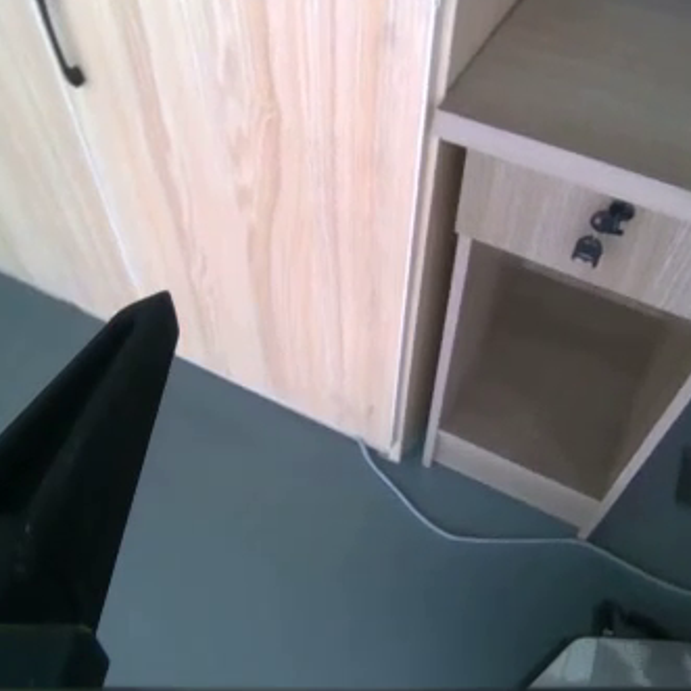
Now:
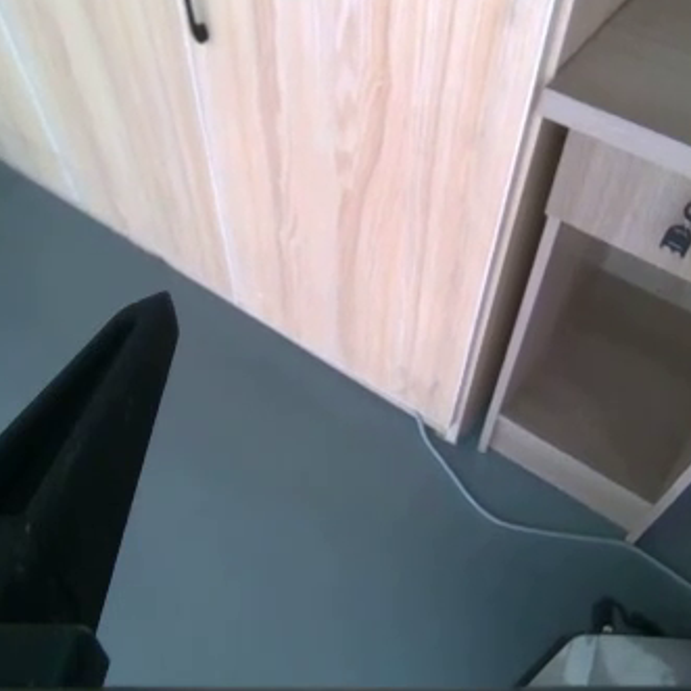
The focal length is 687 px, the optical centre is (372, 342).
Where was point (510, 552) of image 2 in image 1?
[465, 566]
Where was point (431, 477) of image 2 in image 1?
[378, 498]
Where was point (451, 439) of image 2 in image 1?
[395, 458]
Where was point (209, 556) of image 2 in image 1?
[156, 614]
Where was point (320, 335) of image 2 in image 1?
[247, 369]
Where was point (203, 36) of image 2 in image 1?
[78, 79]
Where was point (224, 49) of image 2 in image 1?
[103, 91]
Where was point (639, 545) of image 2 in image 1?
[592, 541]
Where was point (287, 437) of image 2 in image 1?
[226, 477]
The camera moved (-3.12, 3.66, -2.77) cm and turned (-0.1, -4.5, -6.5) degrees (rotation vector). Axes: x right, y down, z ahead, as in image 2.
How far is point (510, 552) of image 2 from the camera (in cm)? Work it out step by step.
Match in image 1: (465, 566)
Lens distortion: small
With the camera's turn undone = (465, 566) rotated by (0.1, 4.5, 6.5) degrees = (494, 580)
Disparity in y = 580 - 552 = 28 px
Pixels from centre = 580 - 342 = 238 px
Depth = (focal length × move down - pixels from centre × move ahead) / disparity = (687 × 3.66 - 238 × (-2.77)) / 28 = (2514.42 - (-659.26)) / 28 = 3173.68 / 28 = 113.3 cm
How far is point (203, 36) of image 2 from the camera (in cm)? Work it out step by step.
Match in image 1: (78, 79)
Lens distortion: small
With the camera's turn undone = (78, 79) rotated by (0.1, 4.5, 6.5) degrees = (170, 57)
Disparity in x = 170 - 203 = -33 px
Pixels from centre = 170 - 372 = -202 px
Depth = (focal length × move right - pixels from centre × move ahead) / disparity = (687 × (-3.12) - (-202) × (-2.77)) / (-33) = (-2143.44 - 559.54) / (-33) = -2702.98 / (-33) = 81.9 cm
